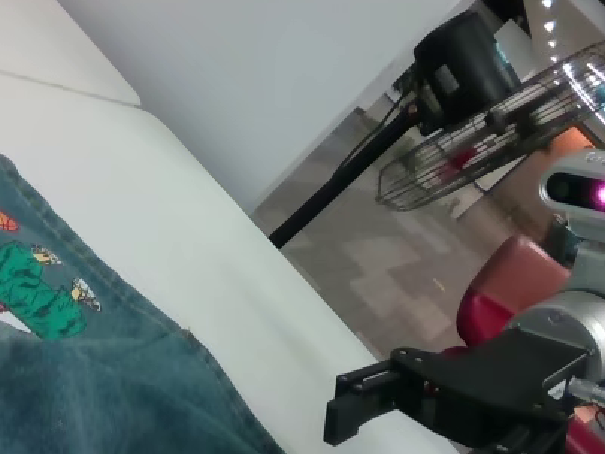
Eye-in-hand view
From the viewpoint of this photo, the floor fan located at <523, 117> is 176.6 centimetres away.
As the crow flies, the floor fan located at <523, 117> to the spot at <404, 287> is 305.3 centimetres.
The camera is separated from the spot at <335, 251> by 425.8 centimetres.
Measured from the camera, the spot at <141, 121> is 86.5 centimetres away.
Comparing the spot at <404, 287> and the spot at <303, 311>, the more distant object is the spot at <404, 287>.
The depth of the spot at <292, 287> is 83.7 centimetres.
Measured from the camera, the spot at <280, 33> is 94.4 centimetres away.
